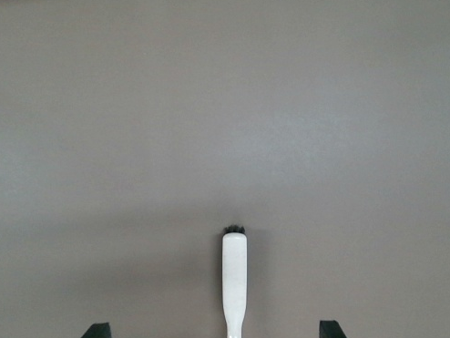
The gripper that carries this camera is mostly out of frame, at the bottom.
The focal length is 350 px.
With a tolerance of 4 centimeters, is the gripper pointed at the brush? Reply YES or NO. NO
